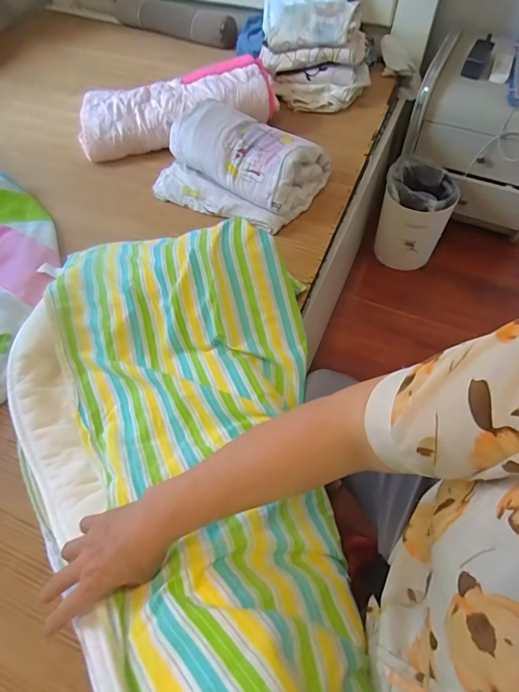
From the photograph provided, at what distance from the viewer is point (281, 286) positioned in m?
0.722

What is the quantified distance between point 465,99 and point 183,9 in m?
1.151

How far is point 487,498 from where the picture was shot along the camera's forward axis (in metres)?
0.264

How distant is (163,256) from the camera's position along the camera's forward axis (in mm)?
740

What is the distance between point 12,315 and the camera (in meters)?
0.755

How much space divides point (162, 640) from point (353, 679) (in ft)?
0.563

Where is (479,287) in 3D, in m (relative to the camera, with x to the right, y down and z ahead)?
(0.751, -0.200, 1.370)

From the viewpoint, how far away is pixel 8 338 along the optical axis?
724 mm

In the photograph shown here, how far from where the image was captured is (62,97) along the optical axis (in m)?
1.313

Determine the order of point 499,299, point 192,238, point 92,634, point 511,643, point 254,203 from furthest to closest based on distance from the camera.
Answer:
point 499,299
point 254,203
point 192,238
point 92,634
point 511,643

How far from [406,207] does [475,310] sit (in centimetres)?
45.0

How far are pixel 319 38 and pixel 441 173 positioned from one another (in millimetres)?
527

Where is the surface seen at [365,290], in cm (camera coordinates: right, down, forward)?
(34.6, -18.0, 131.3)

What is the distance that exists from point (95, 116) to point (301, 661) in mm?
1183

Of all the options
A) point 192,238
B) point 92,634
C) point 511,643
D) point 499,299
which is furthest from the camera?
point 499,299

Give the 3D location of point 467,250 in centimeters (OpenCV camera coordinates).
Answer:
(72.1, -33.2, 139.3)

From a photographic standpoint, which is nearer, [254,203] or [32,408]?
[32,408]

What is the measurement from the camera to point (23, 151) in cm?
112.5

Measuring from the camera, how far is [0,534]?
1.960 feet

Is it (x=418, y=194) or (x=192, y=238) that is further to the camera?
(x=418, y=194)

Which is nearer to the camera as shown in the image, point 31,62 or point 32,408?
point 32,408

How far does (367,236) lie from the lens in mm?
1314

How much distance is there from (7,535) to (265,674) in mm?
477
